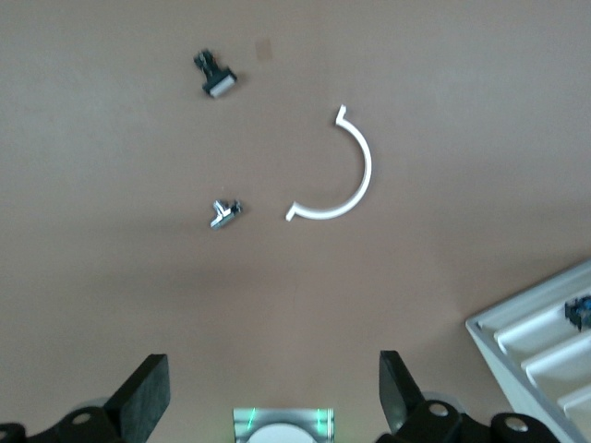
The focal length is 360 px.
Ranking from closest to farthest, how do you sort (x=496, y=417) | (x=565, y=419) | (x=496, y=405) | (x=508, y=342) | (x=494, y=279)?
(x=496, y=417), (x=565, y=419), (x=508, y=342), (x=494, y=279), (x=496, y=405)

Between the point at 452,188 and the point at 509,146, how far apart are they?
0.350 feet

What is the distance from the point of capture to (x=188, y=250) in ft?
2.022

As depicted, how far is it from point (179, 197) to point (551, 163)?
0.601 meters

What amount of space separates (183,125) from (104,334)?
0.413 meters

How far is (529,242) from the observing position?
1.931ft

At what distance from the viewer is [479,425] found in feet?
0.347

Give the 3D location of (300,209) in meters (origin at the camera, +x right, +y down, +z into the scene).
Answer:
(0.004, -0.025, 0.581)

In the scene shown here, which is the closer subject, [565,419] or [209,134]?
[565,419]

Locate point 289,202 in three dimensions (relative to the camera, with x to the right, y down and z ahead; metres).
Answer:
(-0.015, -0.038, 0.590)

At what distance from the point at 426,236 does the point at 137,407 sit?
1.787 feet

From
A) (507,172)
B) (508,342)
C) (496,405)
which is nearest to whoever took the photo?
(508,342)

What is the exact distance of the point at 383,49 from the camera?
0.533 m

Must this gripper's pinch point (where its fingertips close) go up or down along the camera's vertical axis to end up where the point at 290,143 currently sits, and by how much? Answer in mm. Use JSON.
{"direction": "up", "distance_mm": 193}

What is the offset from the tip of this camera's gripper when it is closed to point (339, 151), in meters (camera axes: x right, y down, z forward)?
(0.075, -0.179, 0.405)

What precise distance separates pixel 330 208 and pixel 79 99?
0.438 m

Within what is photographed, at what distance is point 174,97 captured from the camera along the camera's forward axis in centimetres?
56.1

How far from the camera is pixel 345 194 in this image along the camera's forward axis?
584mm

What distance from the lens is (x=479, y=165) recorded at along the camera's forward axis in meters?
0.565

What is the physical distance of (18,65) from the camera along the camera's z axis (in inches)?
22.03

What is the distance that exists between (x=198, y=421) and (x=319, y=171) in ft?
1.757

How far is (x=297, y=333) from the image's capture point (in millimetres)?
642

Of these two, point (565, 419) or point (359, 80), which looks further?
point (359, 80)

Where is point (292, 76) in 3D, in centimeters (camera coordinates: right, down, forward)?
(-0.9, -22.9, 54.7)

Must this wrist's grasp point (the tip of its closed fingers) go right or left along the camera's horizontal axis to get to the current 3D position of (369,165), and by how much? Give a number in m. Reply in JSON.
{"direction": "right", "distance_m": 0.123}

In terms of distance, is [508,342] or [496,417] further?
[508,342]

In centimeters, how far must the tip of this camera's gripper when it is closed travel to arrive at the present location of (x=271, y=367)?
53.6
